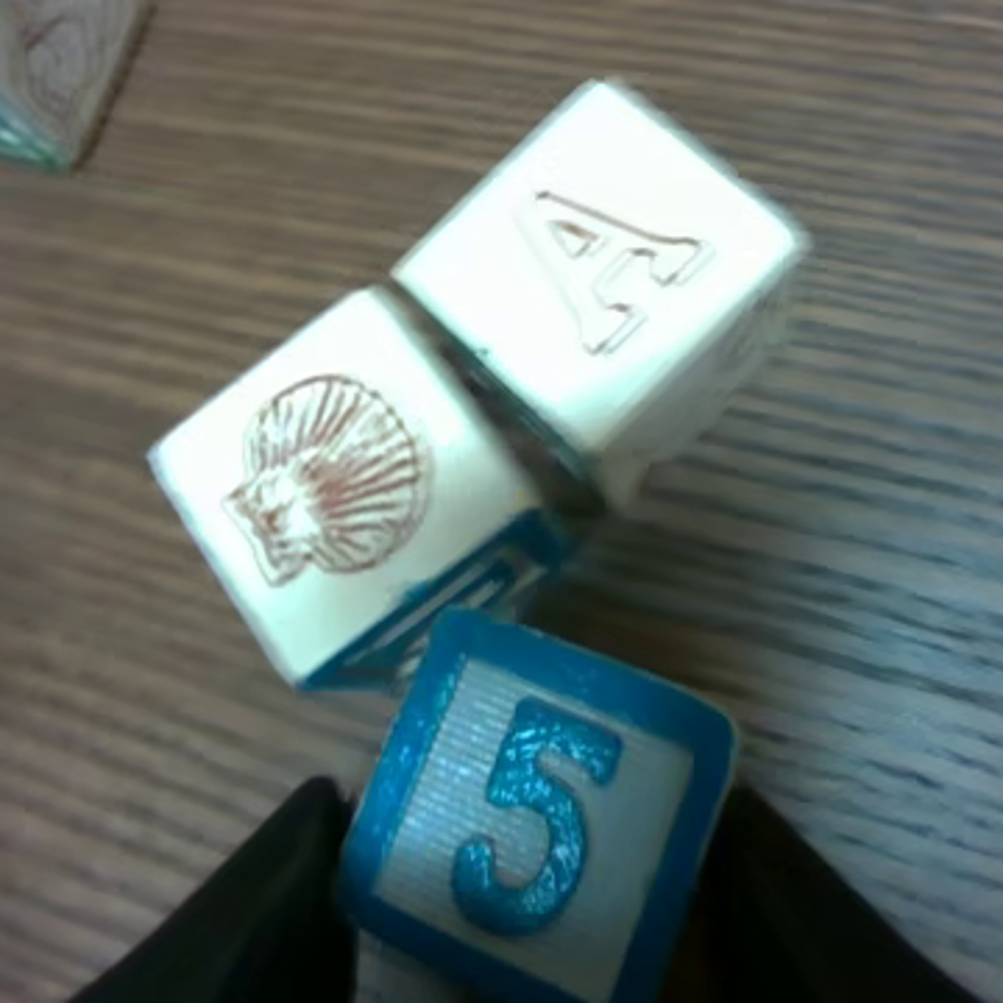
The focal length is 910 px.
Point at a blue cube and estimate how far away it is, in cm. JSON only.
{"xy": [525, 848], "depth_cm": 7.6}
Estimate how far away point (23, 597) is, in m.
0.13
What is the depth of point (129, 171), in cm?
14.0
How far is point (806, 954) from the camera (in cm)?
6.3
